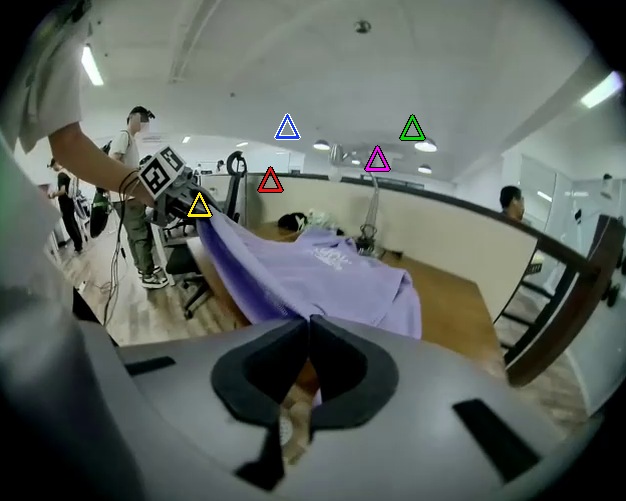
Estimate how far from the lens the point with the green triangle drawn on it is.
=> 2.83 m
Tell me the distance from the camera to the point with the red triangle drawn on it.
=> 0.98 m
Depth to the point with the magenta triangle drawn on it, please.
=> 5.02 m
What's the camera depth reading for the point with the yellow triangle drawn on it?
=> 0.27 m
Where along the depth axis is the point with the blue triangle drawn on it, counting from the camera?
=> 3.85 m
